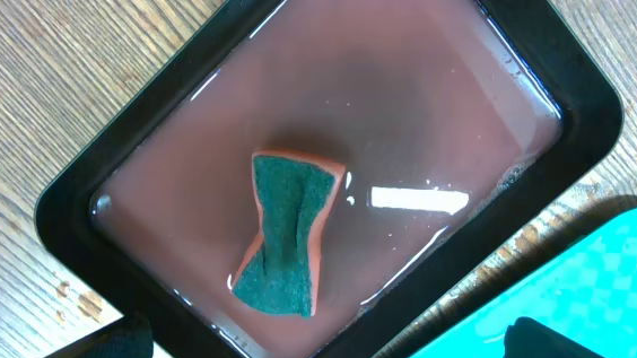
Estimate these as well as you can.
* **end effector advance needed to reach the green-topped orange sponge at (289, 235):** 106 mm
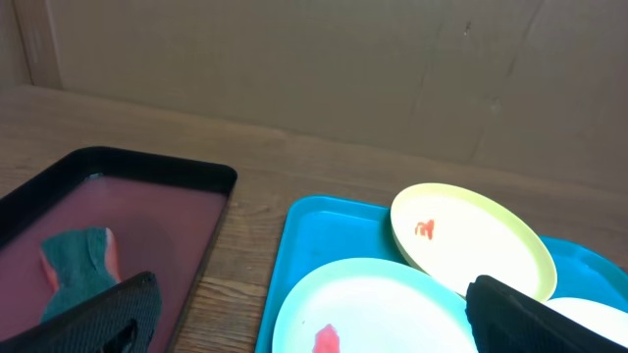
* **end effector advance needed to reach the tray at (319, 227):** 240 mm
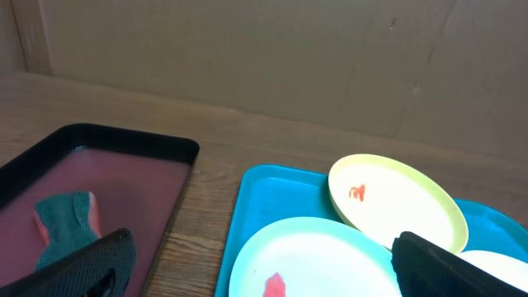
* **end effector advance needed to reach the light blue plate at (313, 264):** 131 mm
